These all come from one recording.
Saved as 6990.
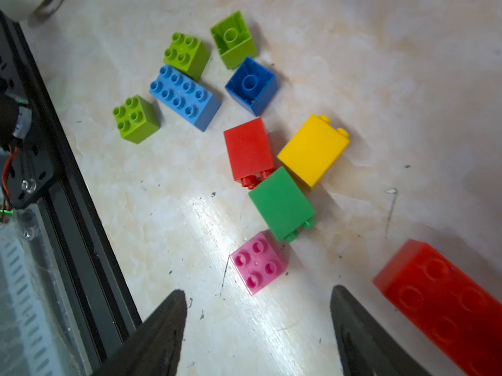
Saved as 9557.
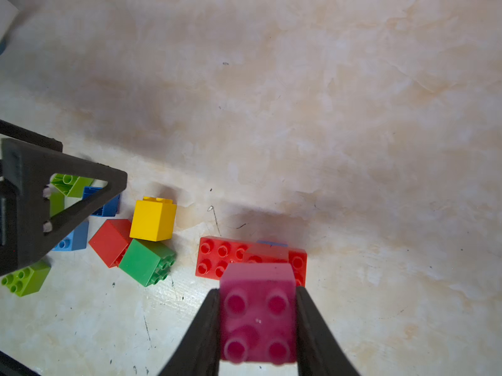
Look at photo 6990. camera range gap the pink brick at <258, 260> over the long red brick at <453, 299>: 7 cm
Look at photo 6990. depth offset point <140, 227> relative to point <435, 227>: 7 cm
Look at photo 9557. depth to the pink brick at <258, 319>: 9 cm
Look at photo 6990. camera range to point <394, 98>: 16 cm
